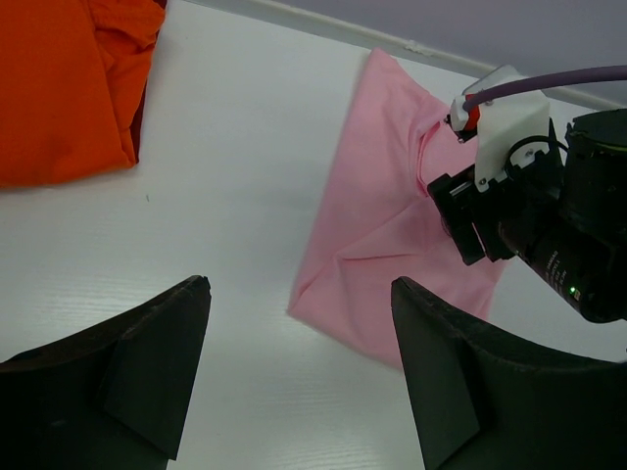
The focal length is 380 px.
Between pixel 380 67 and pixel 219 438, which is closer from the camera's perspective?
pixel 219 438

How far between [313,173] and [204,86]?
152mm

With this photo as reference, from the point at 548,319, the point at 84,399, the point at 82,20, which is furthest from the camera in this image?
the point at 548,319

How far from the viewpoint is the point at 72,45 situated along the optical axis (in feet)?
1.043

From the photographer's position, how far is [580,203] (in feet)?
0.693

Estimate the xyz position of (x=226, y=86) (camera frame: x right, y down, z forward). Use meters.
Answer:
(-0.100, -0.171, 0.424)

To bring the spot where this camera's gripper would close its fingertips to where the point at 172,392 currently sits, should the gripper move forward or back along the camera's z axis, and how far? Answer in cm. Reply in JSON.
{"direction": "back", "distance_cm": 3.9}

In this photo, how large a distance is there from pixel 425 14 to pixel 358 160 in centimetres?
22.7

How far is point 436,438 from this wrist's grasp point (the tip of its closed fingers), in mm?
73

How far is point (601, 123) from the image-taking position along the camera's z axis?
202 mm

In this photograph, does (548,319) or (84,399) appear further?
(548,319)

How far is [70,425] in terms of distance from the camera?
65mm

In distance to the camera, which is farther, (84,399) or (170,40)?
(170,40)

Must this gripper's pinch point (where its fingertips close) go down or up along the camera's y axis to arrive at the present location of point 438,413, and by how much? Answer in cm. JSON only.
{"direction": "down", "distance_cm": 2.7}

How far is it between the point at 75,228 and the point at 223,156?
0.155 metres

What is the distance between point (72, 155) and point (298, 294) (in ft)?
0.789

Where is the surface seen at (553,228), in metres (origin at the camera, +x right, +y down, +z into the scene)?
(0.156, -0.008, 0.250)

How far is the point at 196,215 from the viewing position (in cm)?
37.9

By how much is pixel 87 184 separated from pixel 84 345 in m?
0.328

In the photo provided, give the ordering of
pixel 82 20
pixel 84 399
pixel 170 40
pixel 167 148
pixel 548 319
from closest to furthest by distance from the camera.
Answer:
pixel 84 399, pixel 82 20, pixel 167 148, pixel 170 40, pixel 548 319

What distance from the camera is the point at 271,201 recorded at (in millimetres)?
408

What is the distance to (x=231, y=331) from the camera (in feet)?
1.186

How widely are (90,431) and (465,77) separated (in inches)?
23.91

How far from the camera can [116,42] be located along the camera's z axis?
35.1 cm

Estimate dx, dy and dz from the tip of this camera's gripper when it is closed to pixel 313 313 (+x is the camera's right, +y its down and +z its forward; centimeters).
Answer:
(0.2, 5.8, 23.8)

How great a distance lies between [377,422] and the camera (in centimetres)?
38.3

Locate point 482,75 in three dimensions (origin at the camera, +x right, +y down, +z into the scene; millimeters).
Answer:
(249, -247, 570)
